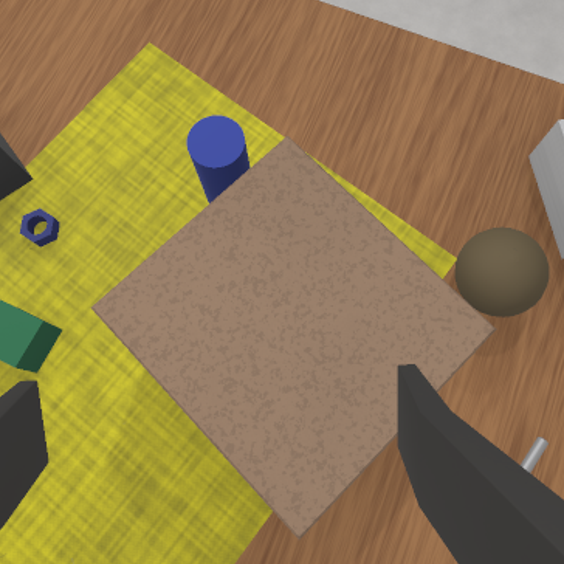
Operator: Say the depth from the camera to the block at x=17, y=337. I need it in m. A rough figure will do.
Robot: 0.28 m.
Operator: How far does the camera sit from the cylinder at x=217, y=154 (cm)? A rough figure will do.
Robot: 24 cm.
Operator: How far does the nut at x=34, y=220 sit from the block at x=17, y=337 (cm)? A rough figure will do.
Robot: 7 cm.
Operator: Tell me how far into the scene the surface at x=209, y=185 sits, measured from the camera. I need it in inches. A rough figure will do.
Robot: 10 in.
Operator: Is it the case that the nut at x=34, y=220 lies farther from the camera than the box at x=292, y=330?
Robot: Yes.
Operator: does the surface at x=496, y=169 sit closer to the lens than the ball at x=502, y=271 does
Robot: No.
